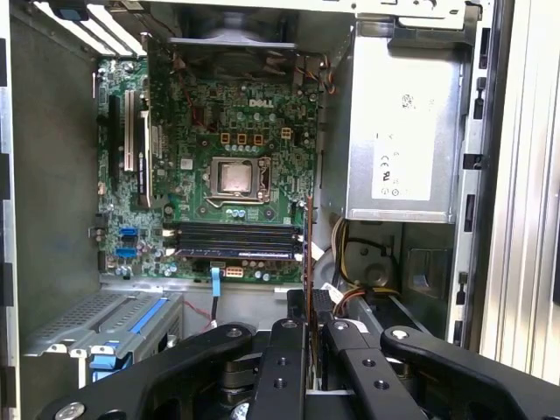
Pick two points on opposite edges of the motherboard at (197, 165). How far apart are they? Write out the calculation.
Actual size ≈ 24.4 cm
Edges: (99, 160), (314, 171)
Apparent size = √((314 - 99)² + (171 - 160)²) = 215 px
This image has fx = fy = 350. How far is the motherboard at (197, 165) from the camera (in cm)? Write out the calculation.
Distance from the camera = focal length · actual size / apparent size = 350 · 24.4 / 215 = 39.7 cm
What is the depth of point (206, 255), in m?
0.37
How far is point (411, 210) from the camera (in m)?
0.25
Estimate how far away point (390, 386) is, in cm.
8.1
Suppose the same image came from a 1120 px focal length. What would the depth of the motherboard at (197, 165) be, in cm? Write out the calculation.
Distance from the camera = focal length · actual size / apparent size = 1120 · 24.4 / 215 = 127.1 cm
